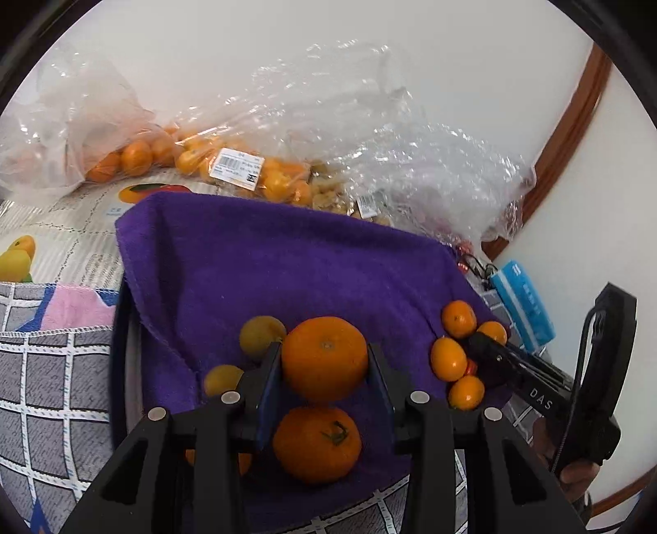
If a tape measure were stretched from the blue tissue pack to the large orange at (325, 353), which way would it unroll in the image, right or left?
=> left
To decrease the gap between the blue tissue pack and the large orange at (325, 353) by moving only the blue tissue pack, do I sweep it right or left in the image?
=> left
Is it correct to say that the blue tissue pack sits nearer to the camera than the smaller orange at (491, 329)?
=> no
